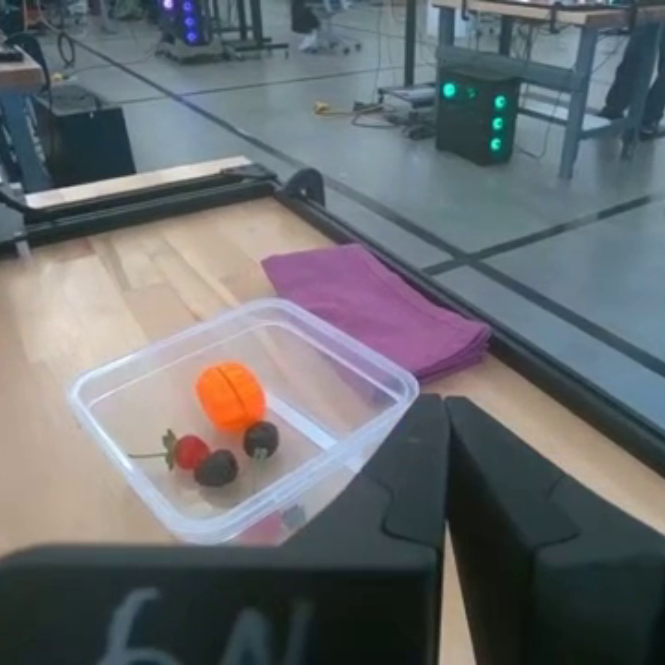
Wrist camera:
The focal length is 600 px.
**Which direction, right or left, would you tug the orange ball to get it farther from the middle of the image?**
left

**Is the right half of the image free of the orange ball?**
yes

